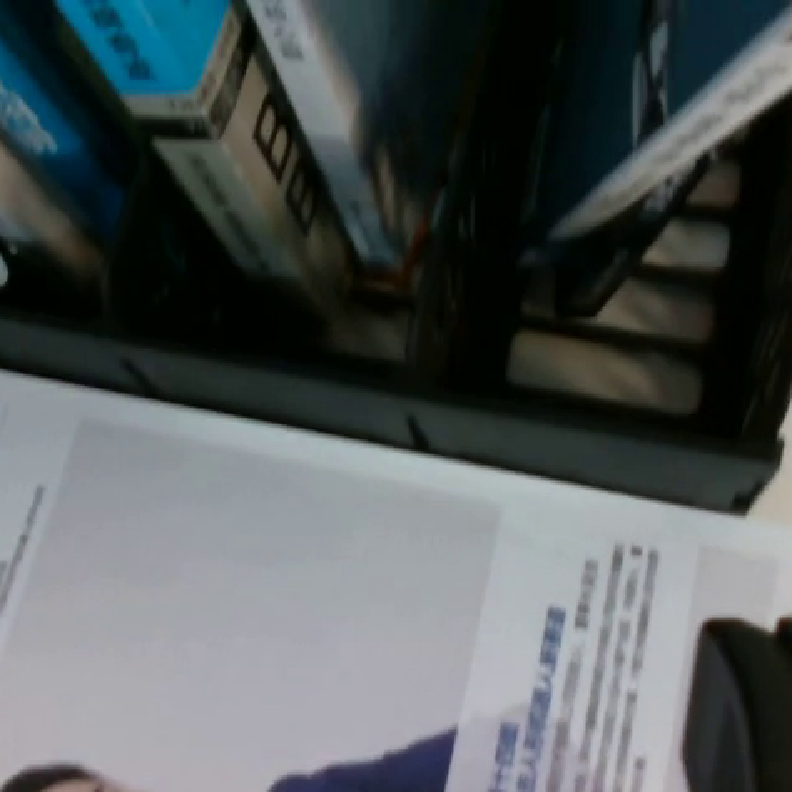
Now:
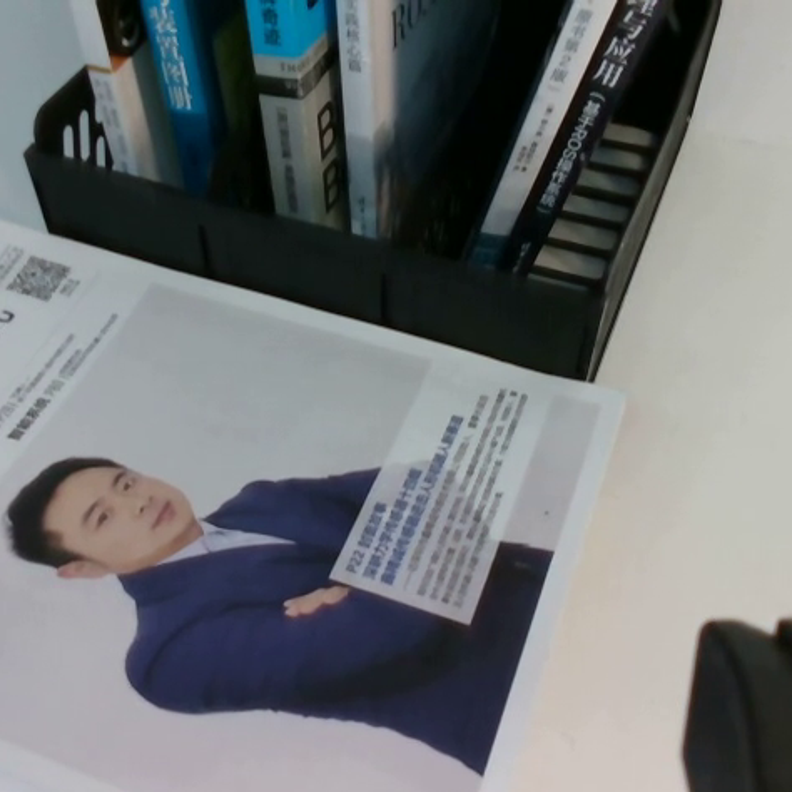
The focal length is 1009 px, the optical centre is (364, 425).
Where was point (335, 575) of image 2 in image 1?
out of view
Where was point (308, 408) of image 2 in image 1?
[337, 617]
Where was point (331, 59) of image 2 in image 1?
[250, 43]
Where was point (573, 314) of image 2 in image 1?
[725, 472]
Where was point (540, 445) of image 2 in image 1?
[690, 642]
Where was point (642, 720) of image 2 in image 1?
out of view
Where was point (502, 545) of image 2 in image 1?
out of view
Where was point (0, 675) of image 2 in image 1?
out of view
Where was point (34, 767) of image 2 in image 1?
out of view
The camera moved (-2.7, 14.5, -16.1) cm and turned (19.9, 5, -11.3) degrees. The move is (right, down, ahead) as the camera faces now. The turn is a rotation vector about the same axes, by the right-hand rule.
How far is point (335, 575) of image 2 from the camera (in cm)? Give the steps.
Same point in image 1: out of view, so can't triangulate
Depth ≈ 35.3 cm
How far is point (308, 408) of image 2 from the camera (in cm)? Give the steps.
Same point in image 1: (337, 617)
Lens distortion: small
Corrected for the turn = (337, 617) rotated by (-19.9, -5, 11.3) degrees = (157, 1004)
Disparity in y = 1004 - 408 = 596 px
Pixels from centre = 1004 - 425 = 579 px
Depth = (focal length * move down - pixels from centre * move ahead) / disparity = (1009 * 14.5 - 579 * (-16.1)) / 596 = (14630.5 - (-9321.9)) / 596 = 23952.4 / 596 = 40.2 cm
